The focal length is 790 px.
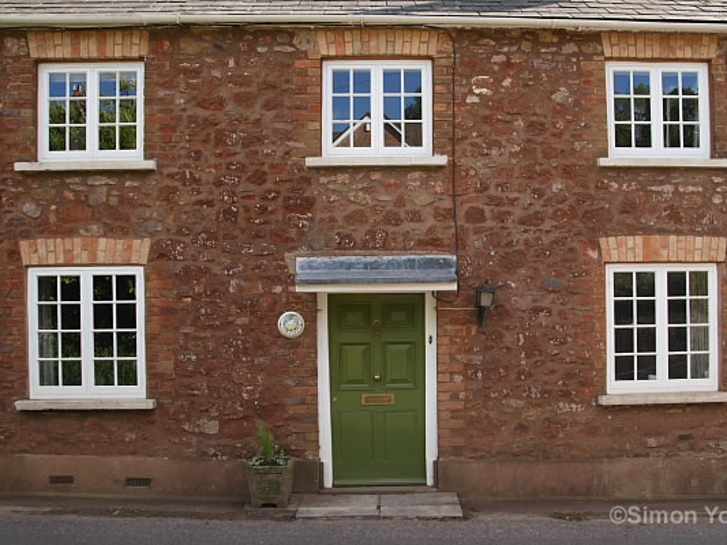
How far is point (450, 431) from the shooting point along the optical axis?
8778mm

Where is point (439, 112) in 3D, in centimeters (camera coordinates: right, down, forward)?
(85, -179, 881)

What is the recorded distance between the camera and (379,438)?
894cm

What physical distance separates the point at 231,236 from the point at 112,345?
71.3 inches

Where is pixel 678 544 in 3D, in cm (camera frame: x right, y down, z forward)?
(291, 251, 726)

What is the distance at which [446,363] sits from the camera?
8.79 metres

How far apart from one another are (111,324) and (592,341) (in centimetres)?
538

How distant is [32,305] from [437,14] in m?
5.51

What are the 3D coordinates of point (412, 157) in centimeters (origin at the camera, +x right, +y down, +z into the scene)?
(54, -126, 869)

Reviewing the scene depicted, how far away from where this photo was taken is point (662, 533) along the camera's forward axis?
25.0 ft

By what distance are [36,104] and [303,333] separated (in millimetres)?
3918

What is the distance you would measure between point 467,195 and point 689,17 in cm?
318

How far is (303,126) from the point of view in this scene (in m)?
8.79

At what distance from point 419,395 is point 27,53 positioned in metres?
5.77

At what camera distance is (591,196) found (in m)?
8.81

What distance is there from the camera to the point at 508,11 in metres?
8.83

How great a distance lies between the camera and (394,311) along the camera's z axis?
8940 mm

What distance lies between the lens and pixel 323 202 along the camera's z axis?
28.8ft
